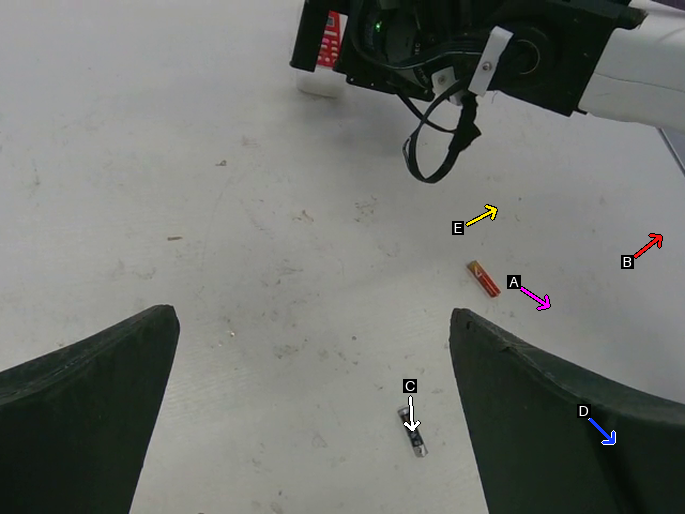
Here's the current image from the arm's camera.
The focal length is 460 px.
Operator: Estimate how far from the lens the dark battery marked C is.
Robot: 404 millimeters
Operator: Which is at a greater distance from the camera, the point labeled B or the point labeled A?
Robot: the point labeled B
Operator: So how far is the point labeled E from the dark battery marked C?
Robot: 273 millimeters
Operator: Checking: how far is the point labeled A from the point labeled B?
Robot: 233 millimeters
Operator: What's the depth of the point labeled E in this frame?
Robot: 542 millimeters
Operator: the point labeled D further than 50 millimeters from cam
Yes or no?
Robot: yes
